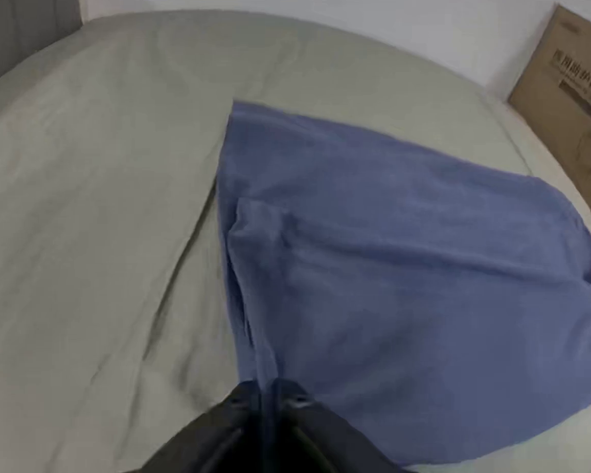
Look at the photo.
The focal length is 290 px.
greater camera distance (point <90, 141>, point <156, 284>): Point <90, 141>.
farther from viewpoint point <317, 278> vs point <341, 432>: Point <317, 278>.
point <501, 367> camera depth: 0.173 meters.
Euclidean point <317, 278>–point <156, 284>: 0.103 meters.
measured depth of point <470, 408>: 0.151 meters.
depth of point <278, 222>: 0.201 meters.
